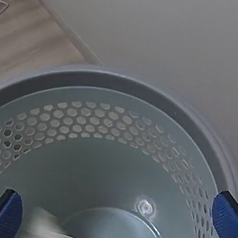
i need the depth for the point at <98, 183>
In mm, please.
350 millimetres
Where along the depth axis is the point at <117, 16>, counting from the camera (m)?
0.577 metres
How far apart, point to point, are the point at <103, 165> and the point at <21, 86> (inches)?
5.6 inches
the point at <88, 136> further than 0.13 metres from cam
Yes
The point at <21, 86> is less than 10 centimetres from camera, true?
No
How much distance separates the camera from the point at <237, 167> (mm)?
165 millimetres
